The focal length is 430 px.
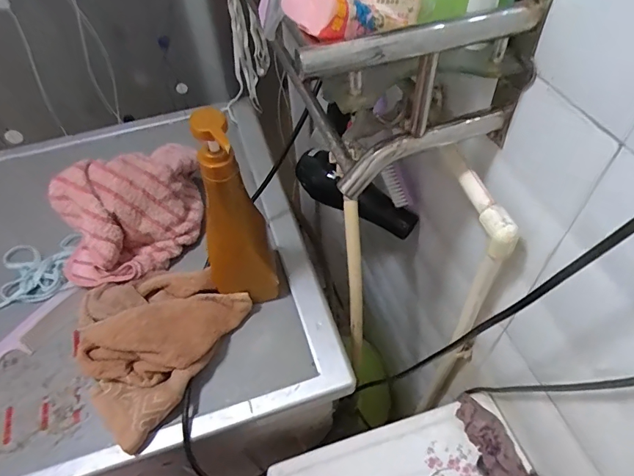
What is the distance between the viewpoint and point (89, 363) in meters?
0.52

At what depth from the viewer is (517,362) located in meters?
0.54

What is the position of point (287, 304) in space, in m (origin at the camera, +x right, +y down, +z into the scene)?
(-0.042, 0.093, 0.602)

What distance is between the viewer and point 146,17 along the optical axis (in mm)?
954

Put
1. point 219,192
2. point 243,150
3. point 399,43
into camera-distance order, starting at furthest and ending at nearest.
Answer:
1. point 243,150
2. point 219,192
3. point 399,43

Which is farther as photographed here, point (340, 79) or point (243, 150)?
point (243, 150)

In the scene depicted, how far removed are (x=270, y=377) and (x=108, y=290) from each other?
247 mm

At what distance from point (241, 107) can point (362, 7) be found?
0.52 metres

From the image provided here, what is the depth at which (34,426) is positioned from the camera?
0.52 m

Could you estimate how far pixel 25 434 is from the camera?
20.19 inches

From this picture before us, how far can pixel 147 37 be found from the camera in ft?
3.25

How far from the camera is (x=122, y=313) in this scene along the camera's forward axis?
0.53 meters

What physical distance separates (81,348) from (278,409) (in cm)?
25.6

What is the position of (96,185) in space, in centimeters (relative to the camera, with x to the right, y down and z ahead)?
(-29.3, -7.0, 57.3)

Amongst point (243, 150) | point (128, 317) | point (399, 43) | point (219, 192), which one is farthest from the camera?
point (243, 150)

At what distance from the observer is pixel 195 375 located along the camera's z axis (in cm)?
52.1

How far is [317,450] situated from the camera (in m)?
0.61

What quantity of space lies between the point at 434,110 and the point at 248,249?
0.941 ft

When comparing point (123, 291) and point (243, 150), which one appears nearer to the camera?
point (123, 291)

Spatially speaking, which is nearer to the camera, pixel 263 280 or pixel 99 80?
pixel 263 280

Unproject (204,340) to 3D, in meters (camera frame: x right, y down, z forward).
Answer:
(-0.138, 0.126, 0.529)

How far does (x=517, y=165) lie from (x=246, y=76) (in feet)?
2.06

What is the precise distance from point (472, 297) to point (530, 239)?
126 millimetres
